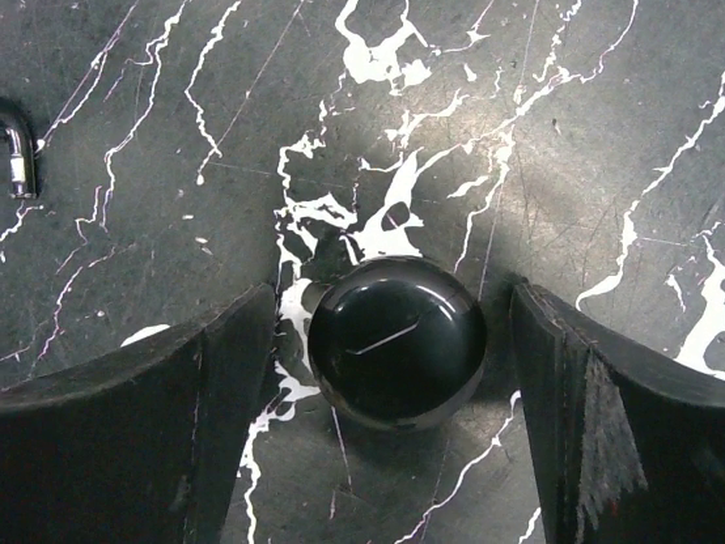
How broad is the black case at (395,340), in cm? 4 cm
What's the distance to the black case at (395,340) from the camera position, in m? 0.13 m
